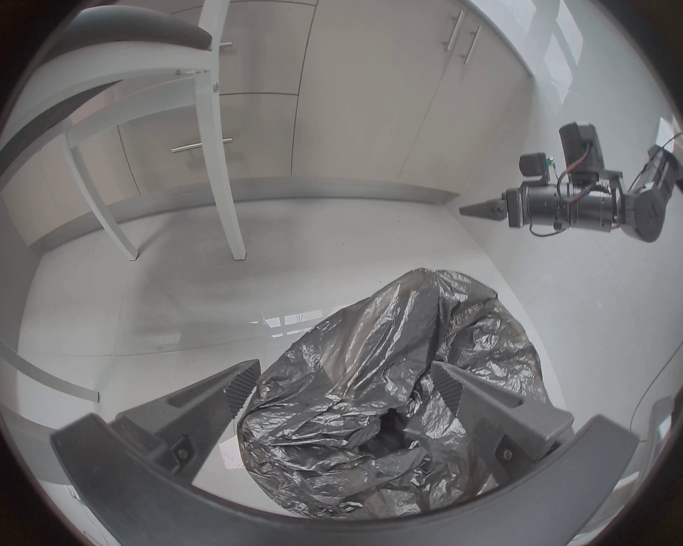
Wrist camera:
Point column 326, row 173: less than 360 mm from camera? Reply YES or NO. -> NO.
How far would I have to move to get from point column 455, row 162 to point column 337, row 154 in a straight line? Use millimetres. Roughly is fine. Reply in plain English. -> Around 502 mm, point to point.
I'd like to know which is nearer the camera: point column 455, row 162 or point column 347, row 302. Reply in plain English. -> Pretty sure it's point column 347, row 302.
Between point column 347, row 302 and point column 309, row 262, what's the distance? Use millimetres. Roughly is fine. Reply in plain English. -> About 140 mm apart.
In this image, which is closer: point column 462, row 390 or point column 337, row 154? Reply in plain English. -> That would be point column 462, row 390.
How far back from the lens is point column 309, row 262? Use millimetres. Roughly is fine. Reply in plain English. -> Depth: 461 mm.
